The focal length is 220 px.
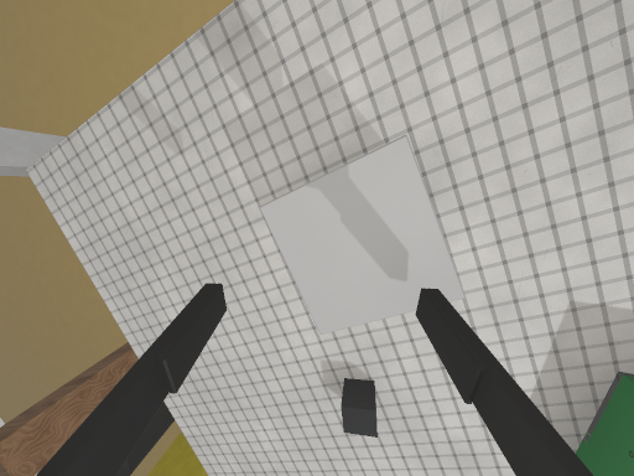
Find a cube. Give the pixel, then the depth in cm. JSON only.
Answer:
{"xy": [359, 407], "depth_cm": 17.6}

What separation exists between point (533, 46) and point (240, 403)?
37.5 centimetres

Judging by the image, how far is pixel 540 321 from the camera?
0.156 metres

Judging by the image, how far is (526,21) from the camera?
12.0cm

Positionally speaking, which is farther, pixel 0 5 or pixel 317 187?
pixel 0 5

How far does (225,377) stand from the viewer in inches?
9.39

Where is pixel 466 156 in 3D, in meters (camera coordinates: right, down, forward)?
(0.096, -0.052, 0.142)

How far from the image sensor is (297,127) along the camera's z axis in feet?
0.524

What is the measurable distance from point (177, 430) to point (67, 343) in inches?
46.23

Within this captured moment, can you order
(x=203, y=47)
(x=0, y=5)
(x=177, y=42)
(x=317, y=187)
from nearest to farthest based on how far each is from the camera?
(x=317, y=187) → (x=203, y=47) → (x=177, y=42) → (x=0, y=5)

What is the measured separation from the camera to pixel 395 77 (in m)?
0.139

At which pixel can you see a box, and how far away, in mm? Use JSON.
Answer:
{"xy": [363, 239], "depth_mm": 108}

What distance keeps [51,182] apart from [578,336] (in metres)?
0.478

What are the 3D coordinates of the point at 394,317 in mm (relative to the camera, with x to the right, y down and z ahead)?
(63, 65, 179)

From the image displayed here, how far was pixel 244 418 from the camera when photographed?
248 mm

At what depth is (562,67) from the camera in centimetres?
12.2

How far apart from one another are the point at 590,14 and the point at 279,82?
0.174m

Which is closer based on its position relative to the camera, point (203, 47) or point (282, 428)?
point (203, 47)

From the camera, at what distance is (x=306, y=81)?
15.1 cm
